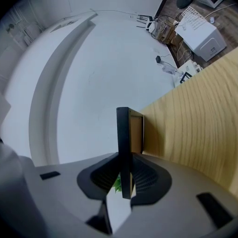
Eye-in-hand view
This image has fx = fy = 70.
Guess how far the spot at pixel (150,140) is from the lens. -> 20 cm.
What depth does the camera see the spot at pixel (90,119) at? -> 49 cm.
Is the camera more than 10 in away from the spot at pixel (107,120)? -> Yes.
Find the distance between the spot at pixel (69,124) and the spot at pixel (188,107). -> 63 cm.
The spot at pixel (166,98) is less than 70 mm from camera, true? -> No.
